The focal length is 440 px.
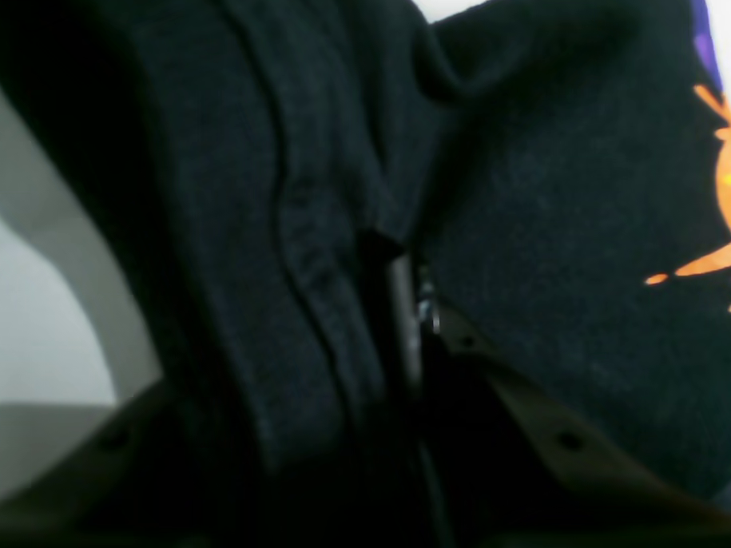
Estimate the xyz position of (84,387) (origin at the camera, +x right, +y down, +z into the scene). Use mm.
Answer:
(-60, 24, 90)

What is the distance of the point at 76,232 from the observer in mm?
88

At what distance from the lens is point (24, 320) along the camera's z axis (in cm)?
8.6

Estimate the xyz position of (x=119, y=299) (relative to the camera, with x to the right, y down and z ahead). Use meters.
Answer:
(-0.054, 0.006, 0.093)

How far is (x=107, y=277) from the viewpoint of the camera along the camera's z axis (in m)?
0.092

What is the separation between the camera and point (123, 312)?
0.093 metres

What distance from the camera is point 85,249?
0.292 ft

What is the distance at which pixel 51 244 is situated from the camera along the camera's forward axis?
0.088 metres

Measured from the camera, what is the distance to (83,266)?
9.0cm

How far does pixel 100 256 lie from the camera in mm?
90

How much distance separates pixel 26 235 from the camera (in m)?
0.086

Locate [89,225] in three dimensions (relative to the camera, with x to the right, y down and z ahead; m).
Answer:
(-0.057, -0.010, 0.087)
